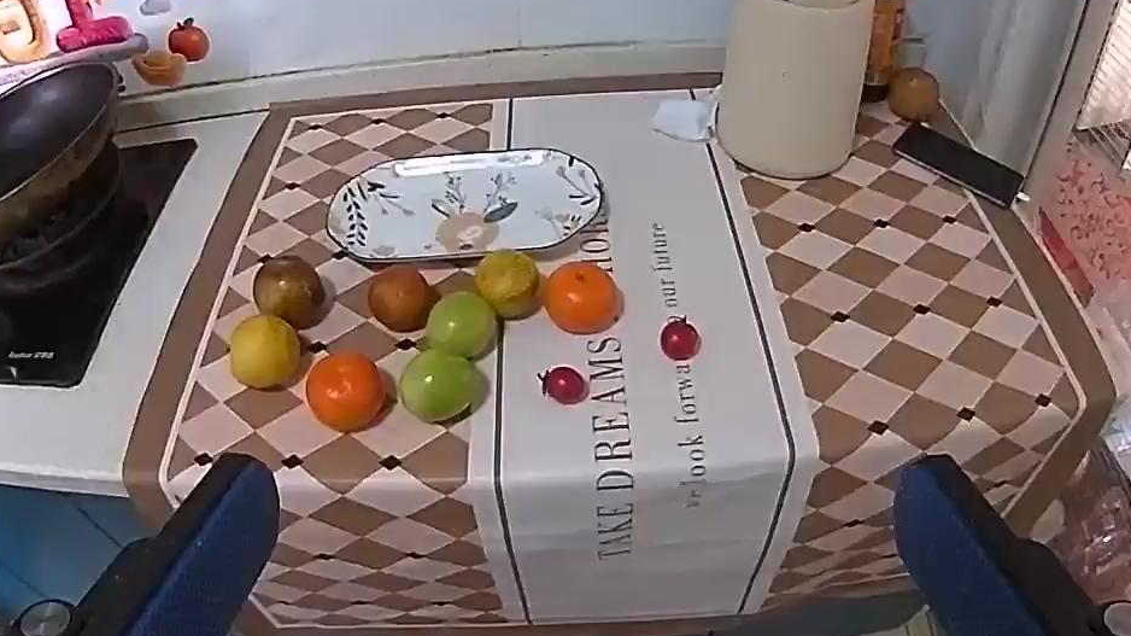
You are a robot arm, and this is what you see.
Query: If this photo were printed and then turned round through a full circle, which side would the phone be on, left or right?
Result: Right
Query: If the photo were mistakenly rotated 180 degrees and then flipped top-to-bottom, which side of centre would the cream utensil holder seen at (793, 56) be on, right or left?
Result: Left
